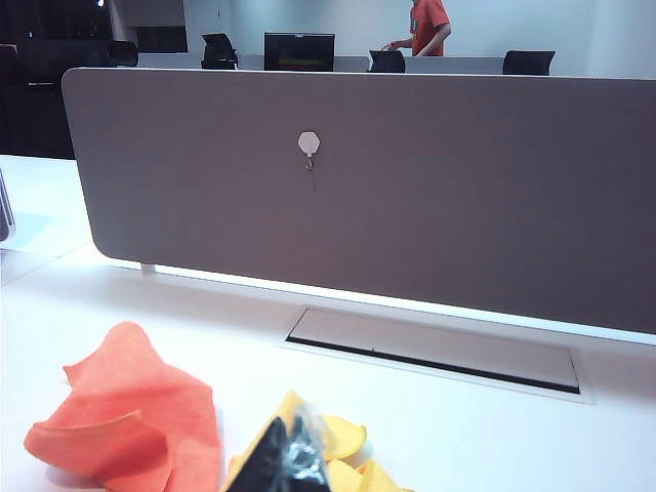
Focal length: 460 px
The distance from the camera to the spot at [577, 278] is 62.5 cm.
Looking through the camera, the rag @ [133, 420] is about 39.1 cm away.
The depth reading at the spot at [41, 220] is 108.9 cm.
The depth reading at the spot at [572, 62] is 380.9 cm.
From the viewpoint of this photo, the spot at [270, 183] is 69.8 cm away.
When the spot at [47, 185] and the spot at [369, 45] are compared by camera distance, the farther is the spot at [369, 45].
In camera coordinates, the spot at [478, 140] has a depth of 59.4 cm.
